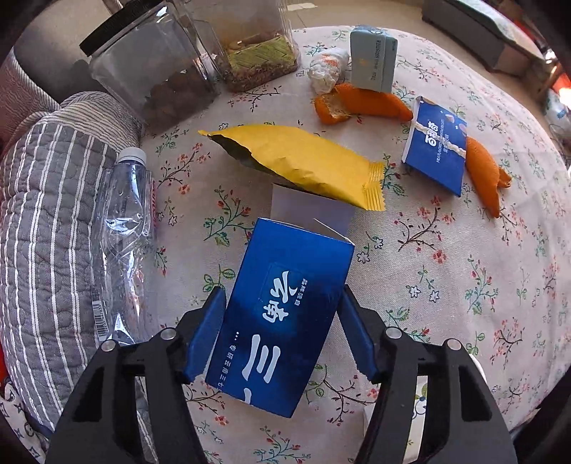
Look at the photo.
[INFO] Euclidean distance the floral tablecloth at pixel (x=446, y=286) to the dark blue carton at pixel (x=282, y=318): 127 millimeters
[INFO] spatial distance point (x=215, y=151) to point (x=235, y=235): 84 millimeters
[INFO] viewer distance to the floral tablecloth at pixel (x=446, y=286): 129 millimeters
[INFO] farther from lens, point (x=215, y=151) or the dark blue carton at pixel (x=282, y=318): Point (x=215, y=151)
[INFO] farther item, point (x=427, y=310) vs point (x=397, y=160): Point (x=397, y=160)
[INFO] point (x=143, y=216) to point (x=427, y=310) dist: 232 millimeters
